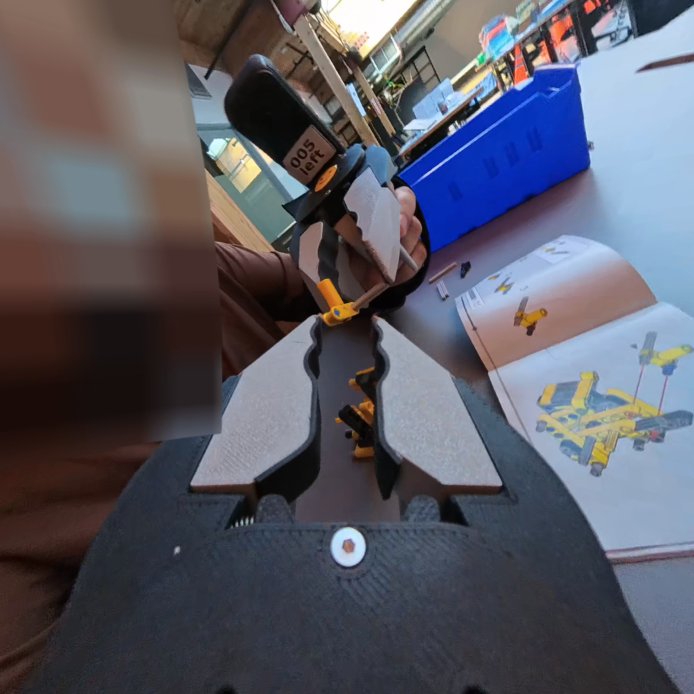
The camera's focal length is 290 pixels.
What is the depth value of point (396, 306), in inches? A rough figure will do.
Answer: about 13 in
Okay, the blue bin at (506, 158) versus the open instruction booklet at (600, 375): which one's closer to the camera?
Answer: the open instruction booklet
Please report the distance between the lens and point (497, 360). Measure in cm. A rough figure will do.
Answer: about 21 cm
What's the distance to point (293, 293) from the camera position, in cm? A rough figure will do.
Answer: about 50 cm
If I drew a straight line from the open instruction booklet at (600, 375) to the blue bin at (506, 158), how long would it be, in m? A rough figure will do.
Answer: about 0.31 m
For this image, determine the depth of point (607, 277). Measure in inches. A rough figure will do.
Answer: about 7 in
